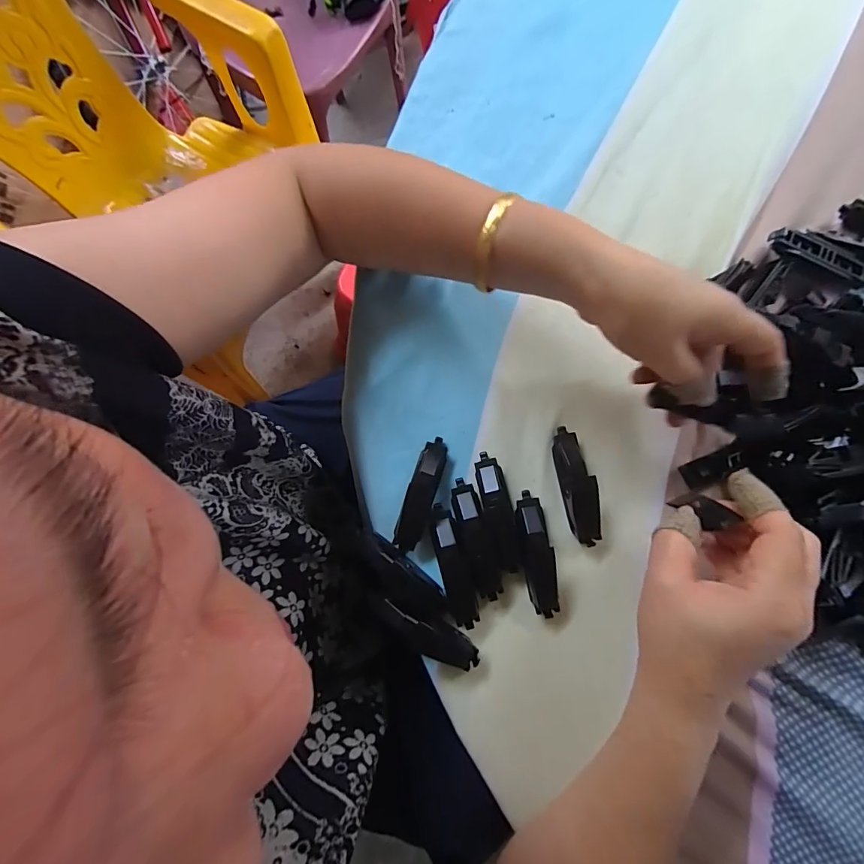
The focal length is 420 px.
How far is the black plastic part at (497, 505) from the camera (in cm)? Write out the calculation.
Endpoints: (485, 452), (509, 573)
Real span ≈ 8.3 cm
Span in pixels = sqrt((509 - 485)^2 + (573 - 452)^2) = 123 px
Distance = focal length * real span / span in pixels = 420 * 8.3 / 123 = 28.3 cm
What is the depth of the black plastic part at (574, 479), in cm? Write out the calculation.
Endpoints: (562, 425), (592, 547)
Real span ≈ 8.6 cm
Span in pixels = sqrt((592 - 562)^2 + (547 - 425)^2) = 126 px
Distance = focal length * real span / span in pixels = 420 * 8.6 / 126 = 28.7 cm
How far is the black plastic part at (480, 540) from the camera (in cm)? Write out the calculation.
Endpoints: (456, 480), (494, 600)
Real span ≈ 8.5 cm
Span in pixels = sqrt((494 - 456)^2 + (600 - 480)^2) = 126 px
Distance = focal length * real span / span in pixels = 420 * 8.5 / 126 = 28.3 cm
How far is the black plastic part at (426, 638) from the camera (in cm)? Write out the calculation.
Endpoints: (376, 612), (478, 652)
Real span ≈ 7.2 cm
Span in pixels = sqrt((478 - 376)^2 + (652 - 612)^2) = 110 px
Distance = focal length * real span / span in pixels = 420 * 7.2 / 110 = 27.5 cm
